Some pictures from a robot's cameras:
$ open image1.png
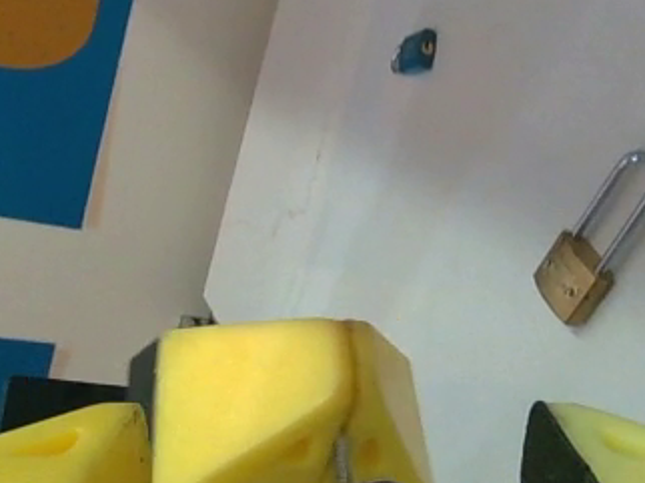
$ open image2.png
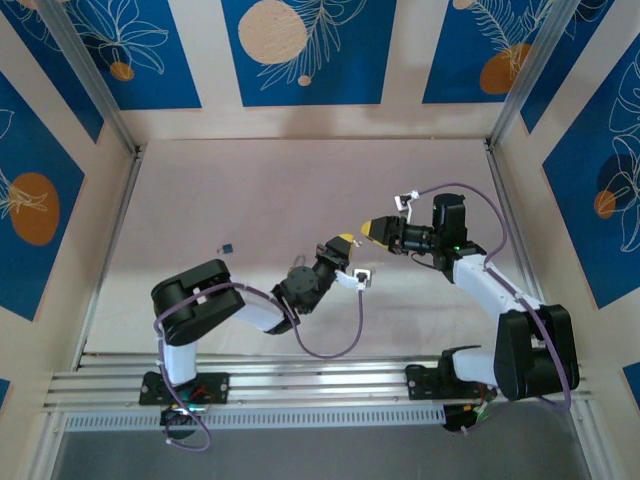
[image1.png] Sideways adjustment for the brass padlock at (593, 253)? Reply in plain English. The left/right displacement of the brass padlock at (593, 253) relative to the tool tip is 0.103m right.
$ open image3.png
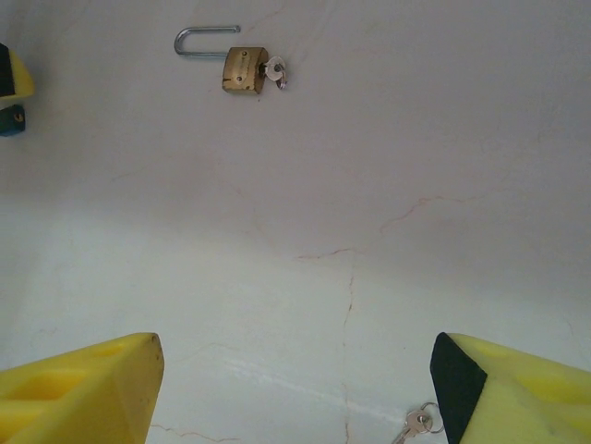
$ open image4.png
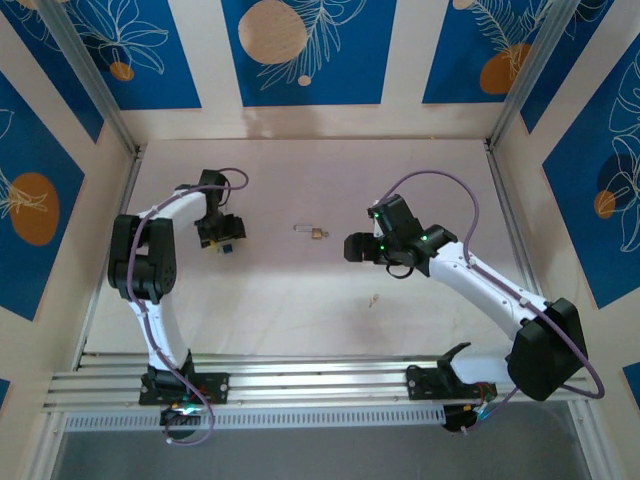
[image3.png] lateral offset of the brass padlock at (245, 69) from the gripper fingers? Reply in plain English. Relative to the jaws, the side-to-side position of the brass padlock at (245, 69) is 0.035m left.
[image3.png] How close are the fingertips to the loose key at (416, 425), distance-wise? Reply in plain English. The gap from the gripper tips to the loose key at (416, 425) is around 0.154m.
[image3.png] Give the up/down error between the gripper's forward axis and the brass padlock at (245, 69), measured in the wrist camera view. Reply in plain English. The up/down offset of the brass padlock at (245, 69) from the tool axis, in the gripper's own frame, is 0.054m up.
